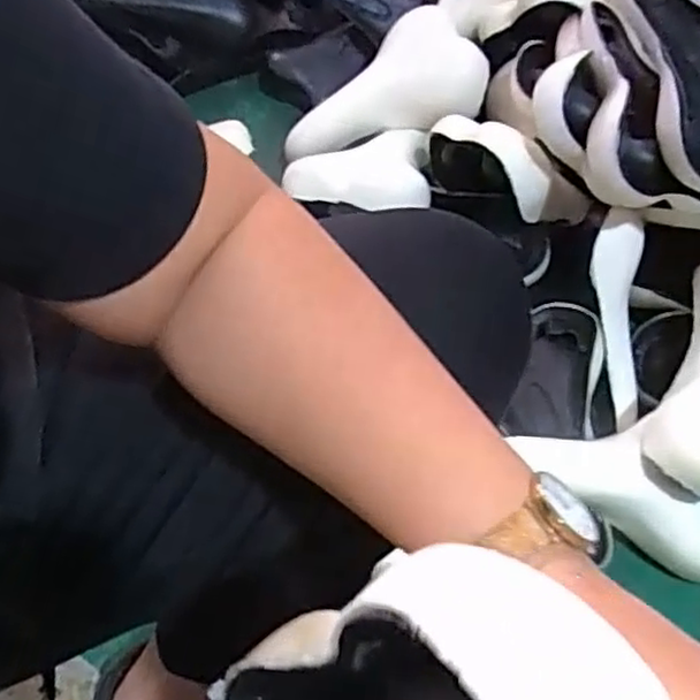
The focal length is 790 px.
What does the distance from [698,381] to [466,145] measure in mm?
324

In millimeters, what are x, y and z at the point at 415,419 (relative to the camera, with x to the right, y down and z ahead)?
(25, 25, 290)

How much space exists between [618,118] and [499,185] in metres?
0.17

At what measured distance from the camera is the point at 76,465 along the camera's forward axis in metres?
0.39

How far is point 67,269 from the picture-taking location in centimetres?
27.5

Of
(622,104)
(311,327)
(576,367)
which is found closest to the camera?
(311,327)

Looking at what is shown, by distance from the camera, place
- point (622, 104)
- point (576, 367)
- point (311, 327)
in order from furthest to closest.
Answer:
point (576, 367), point (622, 104), point (311, 327)

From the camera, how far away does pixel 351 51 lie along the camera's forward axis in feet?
3.19

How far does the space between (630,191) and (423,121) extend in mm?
312

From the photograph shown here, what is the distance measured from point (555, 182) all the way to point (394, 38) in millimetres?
255

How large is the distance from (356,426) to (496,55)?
77.2 cm

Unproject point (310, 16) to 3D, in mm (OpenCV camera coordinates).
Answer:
(-51, -439, 1006)

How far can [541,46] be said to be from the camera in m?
0.86

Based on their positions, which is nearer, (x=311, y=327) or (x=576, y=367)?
(x=311, y=327)

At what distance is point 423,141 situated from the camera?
3.057 feet

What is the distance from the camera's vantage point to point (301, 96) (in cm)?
102.7

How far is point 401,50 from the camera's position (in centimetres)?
89.7

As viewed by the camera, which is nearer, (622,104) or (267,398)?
(267,398)

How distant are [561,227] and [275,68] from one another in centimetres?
44.7

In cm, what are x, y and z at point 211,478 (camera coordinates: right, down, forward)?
(-6.8, 6.3, 40.3)

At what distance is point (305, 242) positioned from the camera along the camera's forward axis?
0.31 metres

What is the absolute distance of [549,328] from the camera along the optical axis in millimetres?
800
